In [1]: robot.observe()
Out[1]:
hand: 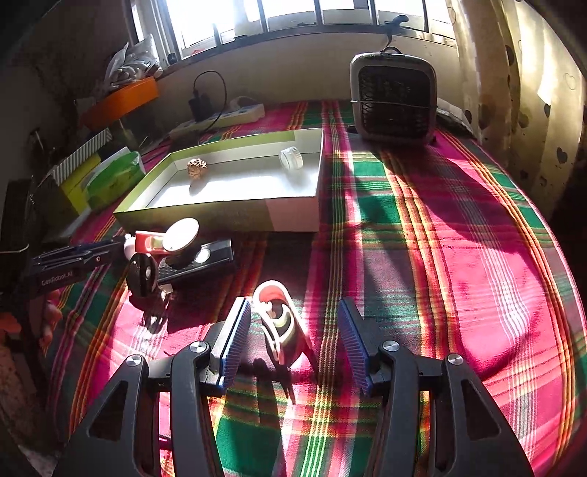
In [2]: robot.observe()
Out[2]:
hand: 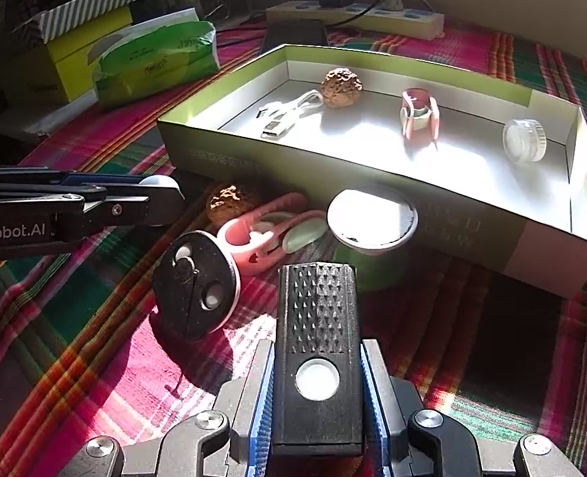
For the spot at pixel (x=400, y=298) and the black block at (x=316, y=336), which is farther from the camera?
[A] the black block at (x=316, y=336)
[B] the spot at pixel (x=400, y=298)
B
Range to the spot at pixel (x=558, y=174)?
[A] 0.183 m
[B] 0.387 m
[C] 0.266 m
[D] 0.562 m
A
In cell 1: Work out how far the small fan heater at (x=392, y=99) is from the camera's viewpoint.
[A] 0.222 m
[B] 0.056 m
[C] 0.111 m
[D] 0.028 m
A
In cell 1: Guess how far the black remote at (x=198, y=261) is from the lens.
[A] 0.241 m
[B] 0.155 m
B
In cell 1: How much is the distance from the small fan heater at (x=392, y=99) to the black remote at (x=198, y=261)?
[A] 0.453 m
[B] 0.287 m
B
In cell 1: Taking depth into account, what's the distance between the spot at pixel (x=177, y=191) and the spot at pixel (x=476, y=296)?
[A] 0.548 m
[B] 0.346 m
B
